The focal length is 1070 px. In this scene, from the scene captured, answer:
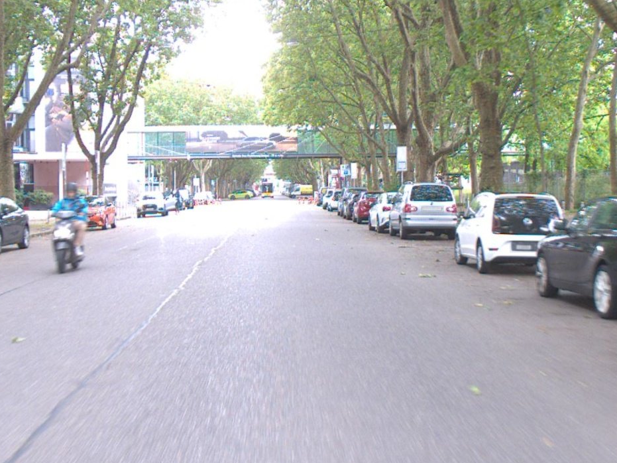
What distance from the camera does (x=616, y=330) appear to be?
457 inches

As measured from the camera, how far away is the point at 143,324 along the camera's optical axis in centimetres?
1190

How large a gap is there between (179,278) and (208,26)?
47791 mm

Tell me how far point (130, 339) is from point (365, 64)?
207 ft

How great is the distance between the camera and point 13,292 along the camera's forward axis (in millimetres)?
16315

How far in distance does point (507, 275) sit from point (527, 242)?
847 millimetres

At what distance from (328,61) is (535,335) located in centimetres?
6581

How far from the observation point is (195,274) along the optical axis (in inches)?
733

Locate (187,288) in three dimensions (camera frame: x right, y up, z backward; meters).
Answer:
(-1.79, -0.81, -15.92)

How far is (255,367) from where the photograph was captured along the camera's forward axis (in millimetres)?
9165

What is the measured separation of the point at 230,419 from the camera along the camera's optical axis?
23.5 feet

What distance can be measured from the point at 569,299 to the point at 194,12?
2283 inches

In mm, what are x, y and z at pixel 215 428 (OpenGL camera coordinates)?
(-596, -1198, -6878)

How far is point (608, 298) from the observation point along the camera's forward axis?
1292 centimetres

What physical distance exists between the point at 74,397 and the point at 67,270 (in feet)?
42.4

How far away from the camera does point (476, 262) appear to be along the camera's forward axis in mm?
22631

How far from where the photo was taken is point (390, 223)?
38637mm

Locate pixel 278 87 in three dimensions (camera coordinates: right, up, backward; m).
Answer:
(-2.21, 9.89, -76.88)
